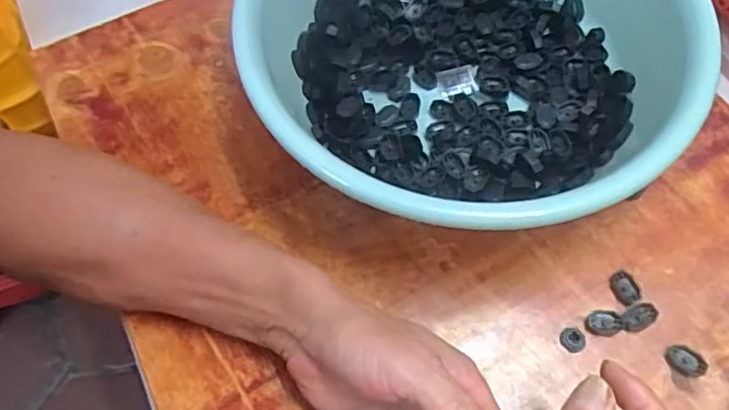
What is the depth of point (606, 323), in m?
0.390
